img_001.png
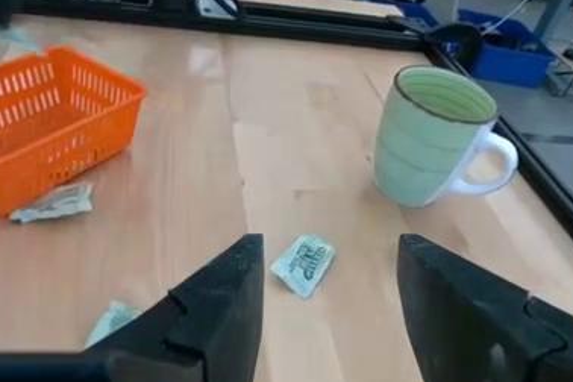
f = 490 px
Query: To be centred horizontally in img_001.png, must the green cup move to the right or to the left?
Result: Left
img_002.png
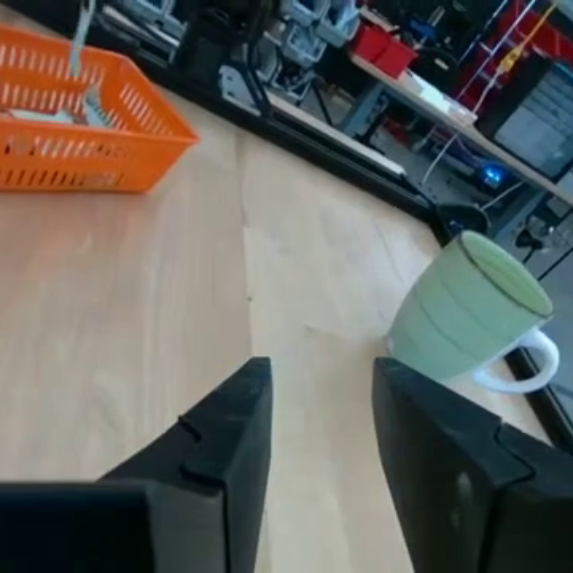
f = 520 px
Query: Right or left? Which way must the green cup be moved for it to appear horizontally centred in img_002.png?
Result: Left
